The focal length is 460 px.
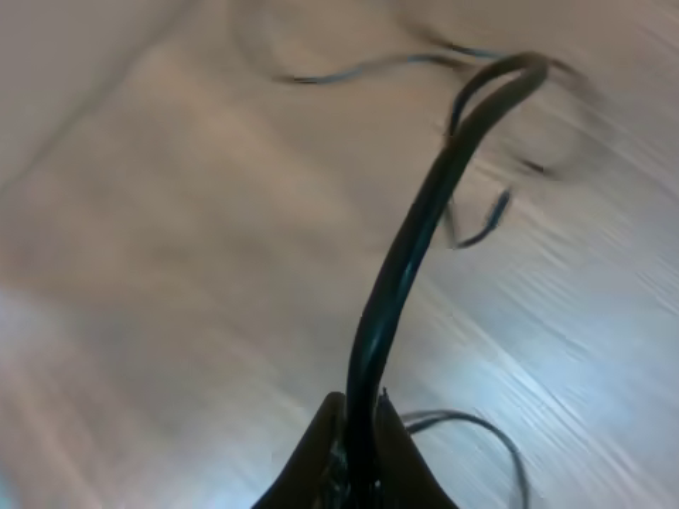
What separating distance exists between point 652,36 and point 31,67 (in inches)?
24.00

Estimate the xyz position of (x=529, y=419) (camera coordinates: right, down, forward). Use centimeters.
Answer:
(16.6, 14.4, 39.2)

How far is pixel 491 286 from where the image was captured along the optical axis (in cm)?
41.8

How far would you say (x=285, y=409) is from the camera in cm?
42.6

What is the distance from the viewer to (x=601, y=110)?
43.2cm

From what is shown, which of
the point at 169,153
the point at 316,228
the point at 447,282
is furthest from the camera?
the point at 169,153

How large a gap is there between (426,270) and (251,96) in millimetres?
260

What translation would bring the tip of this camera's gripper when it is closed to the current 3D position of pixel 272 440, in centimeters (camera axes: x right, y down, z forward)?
(-6.5, 13.6, 32.8)

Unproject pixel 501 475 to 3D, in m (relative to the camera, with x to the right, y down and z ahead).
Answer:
(0.140, 0.191, 0.387)

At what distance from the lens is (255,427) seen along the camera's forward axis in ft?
1.401

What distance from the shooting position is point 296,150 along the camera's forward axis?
472 millimetres

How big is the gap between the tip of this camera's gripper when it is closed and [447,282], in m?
0.343

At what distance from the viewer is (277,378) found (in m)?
0.433

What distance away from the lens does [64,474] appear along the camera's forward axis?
447mm

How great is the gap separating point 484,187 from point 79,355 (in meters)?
0.431

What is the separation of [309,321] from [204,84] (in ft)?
0.923

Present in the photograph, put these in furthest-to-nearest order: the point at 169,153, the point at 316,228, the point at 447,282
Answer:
the point at 169,153
the point at 316,228
the point at 447,282

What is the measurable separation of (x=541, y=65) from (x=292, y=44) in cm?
26.0

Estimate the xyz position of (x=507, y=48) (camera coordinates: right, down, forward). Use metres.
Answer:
(0.171, -0.210, 0.459)

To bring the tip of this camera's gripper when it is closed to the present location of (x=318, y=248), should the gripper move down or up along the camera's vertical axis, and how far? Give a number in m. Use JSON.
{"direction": "up", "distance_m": 0.040}

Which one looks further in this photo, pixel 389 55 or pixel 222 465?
pixel 389 55

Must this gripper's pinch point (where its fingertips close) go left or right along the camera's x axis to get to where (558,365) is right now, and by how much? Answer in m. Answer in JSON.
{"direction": "right", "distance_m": 0.190}

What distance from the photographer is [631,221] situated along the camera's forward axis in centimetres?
40.9

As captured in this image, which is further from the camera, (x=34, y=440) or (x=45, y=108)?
(x=45, y=108)

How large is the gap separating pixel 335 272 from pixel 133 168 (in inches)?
9.66

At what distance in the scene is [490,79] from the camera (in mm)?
454

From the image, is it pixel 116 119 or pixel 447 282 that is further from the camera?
pixel 116 119
